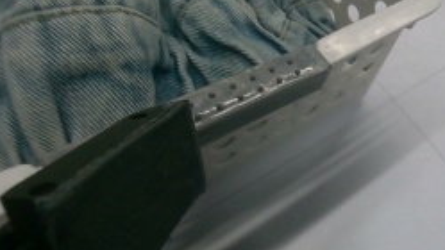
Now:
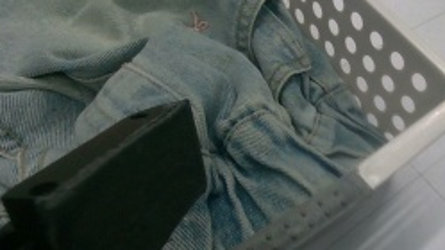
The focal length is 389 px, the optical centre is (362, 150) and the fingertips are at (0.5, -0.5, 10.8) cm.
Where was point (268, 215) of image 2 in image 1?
[216, 82]
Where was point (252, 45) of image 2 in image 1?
out of view
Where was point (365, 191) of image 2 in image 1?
[322, 63]
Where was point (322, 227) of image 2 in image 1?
[273, 91]
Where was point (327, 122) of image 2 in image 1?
[297, 29]
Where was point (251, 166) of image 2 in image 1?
[205, 45]
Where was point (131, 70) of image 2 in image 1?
out of view
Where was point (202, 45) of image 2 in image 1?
out of view
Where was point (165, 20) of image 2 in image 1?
out of view
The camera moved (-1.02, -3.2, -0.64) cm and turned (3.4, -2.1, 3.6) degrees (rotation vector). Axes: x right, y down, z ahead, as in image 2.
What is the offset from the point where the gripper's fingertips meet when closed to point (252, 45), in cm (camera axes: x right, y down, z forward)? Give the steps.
Match in image 1: out of view, so can't triangulate
Depth by eye ~ 19.9 cm
Right of the camera = (x - centre x) * depth / focal length = (252 - 362) * 19.9 / 389 = -5.6 cm
Down from the camera = (y - centre y) * depth / focal length = (45 - 150) * 19.9 / 389 = -5.4 cm
From the fingertips = (right, down, depth) - fingertips = (-5.6, -5.4, 19.9) - (0.5, -0.5, 10.8) = (-6.1, -4.9, 9.1) cm
Would closing now pinch that exact spot? no
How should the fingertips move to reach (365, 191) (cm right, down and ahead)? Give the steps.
Match in image 1: (322, 63)
Lens distortion: small
With the camera's turn undone = (322, 63) rotated by (-3.4, 2.1, -3.6) degrees = (332, 89)
Parallax in y = 89 - 191 = -102 px
Pixels from centre = 89 - 150 = -61 px
Depth = (focal length * move down - pixels from centre * move ahead) / parallax = (389 * (-3.2) - (-61) * (-0.64)) / (-102) = (-1244.8 - 39.04) / (-102) = -1283.84 / (-102) = 12.6 cm
Right of the camera = (x - centre x) * depth / focal length = (365 - 362) * 12.6 / 389 = 0.1 cm
Down from the camera = (y - centre y) * depth / focal length = (191 - 150) * 12.6 / 389 = 1.3 cm
From the fingertips = (right, down, depth) - fingertips = (0.1, 1.3, 12.6) - (0.5, -0.5, 10.8) = (-0.4, 1.8, 1.8) cm
Would closing now pinch that exact spot? no
